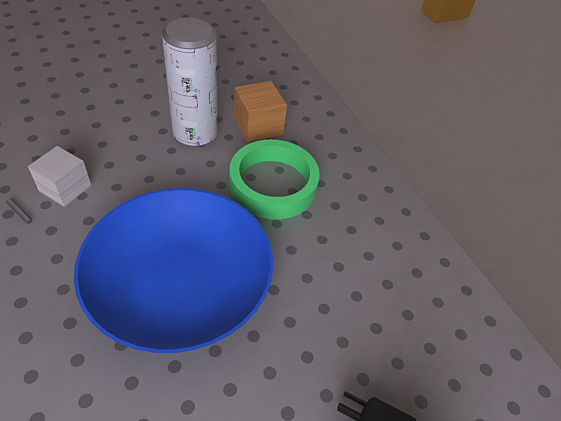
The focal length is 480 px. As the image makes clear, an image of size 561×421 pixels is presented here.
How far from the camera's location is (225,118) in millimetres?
590

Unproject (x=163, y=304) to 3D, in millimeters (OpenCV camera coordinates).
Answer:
(-103, 82, 419)

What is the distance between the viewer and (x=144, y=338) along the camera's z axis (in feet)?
1.258

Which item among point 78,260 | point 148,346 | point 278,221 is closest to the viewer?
point 148,346

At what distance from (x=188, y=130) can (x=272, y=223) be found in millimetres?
144

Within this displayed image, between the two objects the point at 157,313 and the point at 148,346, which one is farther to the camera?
the point at 157,313

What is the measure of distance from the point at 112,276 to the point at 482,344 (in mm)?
337

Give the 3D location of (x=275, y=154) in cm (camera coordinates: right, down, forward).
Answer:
(-0.5, -6.4, 54.3)

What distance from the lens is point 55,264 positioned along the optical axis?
439 mm

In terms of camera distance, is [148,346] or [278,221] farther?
[278,221]

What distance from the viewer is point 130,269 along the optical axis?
43.8cm

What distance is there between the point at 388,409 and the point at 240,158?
11.33 inches

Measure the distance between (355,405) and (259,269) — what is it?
13.8 centimetres

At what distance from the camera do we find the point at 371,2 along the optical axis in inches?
104.28

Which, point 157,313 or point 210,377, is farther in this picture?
point 157,313

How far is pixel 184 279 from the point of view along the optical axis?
0.437 metres

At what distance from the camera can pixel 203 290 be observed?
43.1 cm

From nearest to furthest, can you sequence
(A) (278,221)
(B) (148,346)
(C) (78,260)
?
(B) (148,346)
(C) (78,260)
(A) (278,221)

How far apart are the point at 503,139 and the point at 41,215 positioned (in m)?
1.938

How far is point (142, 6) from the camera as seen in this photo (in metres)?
0.741

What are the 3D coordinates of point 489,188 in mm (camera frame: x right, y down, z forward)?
(790, -83, 1797)

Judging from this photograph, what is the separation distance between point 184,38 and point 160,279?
0.228 metres

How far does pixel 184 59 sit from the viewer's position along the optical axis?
0.462 metres
